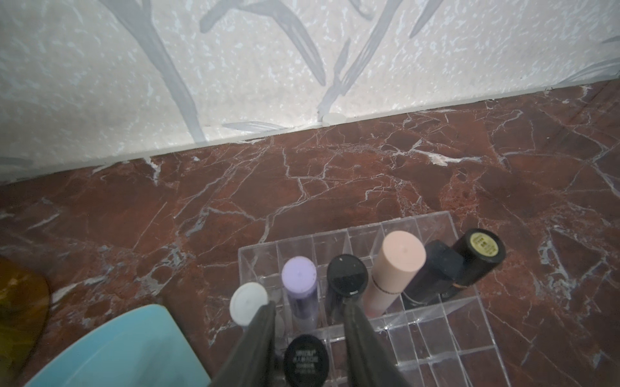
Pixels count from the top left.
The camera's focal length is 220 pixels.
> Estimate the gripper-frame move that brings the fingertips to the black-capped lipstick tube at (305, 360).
That's 0.1 centimetres left, 1.7 centimetres down and 0.8 centimetres back.
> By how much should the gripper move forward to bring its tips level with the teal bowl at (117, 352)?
3.6 centimetres from the fingertips.
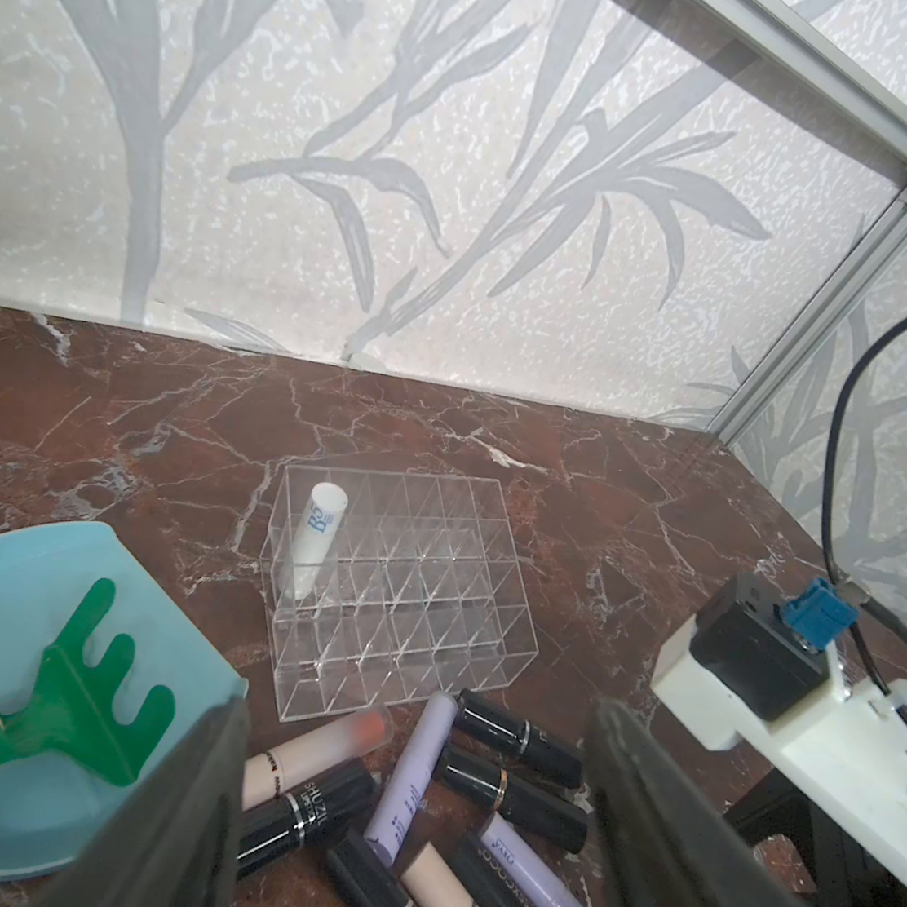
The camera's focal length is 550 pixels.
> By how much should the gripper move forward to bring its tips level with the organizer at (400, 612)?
18.5 centimetres from the fingertips.
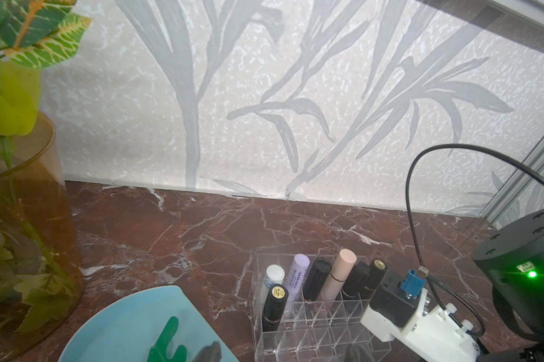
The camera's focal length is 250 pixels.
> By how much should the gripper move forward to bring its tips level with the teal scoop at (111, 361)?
8.9 centimetres from the fingertips.
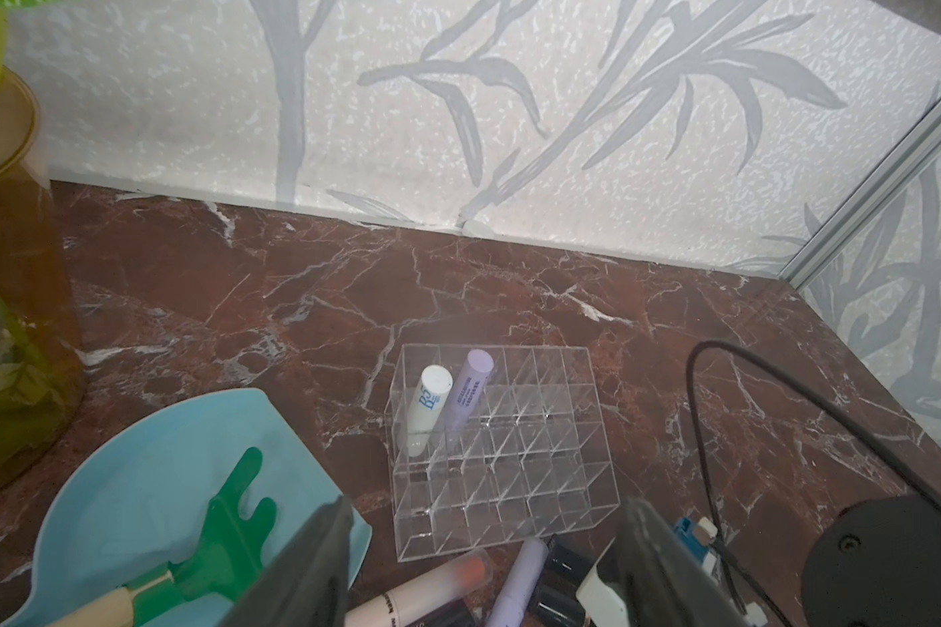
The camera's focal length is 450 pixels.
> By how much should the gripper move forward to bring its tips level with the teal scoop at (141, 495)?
10.6 centimetres from the fingertips.
